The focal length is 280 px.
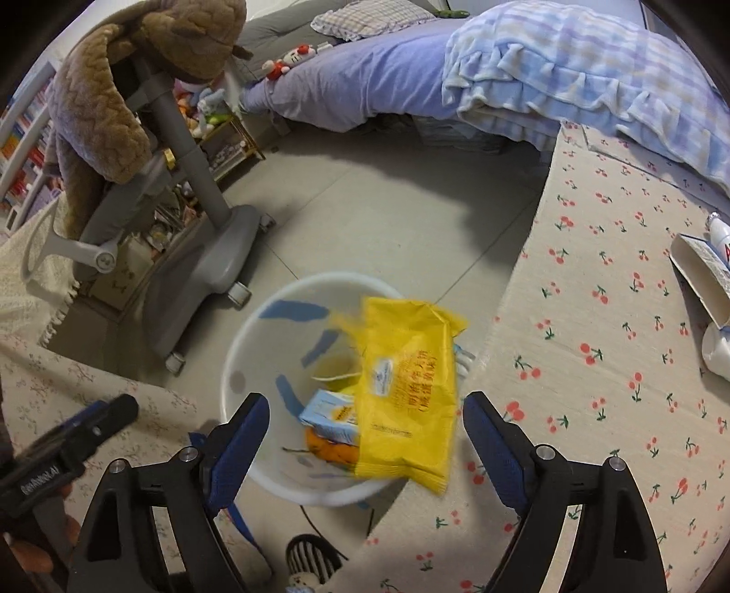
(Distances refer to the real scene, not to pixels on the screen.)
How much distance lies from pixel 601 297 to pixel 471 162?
723 millimetres

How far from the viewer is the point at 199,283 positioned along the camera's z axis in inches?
28.33

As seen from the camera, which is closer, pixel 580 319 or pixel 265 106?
pixel 580 319

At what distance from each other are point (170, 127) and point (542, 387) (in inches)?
36.05

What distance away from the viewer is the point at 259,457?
0.658 ft

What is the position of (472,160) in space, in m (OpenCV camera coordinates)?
(0.311, -0.476, 0.692)

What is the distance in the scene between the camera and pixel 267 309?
0.24m

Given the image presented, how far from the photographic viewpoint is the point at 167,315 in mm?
711

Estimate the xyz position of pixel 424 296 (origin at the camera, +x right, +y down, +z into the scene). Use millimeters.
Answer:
(114, -49, 552)

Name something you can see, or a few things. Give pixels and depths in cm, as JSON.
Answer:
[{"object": "yellow snack packet", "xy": [406, 388], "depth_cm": 16.1}, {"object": "cherry-print table", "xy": [607, 365], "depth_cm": 12.4}, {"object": "blue carton", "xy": [331, 415], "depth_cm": 28.3}, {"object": "white bin", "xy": [247, 351], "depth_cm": 24.3}]

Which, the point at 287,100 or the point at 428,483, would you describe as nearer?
the point at 428,483

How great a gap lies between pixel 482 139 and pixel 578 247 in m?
0.71

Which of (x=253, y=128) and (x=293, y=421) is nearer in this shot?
(x=293, y=421)

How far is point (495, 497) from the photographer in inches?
4.69

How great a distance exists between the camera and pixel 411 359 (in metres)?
0.17

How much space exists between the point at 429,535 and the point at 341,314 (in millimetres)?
211

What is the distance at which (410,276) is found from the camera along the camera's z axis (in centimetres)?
58.7

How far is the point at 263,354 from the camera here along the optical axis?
10.26 inches
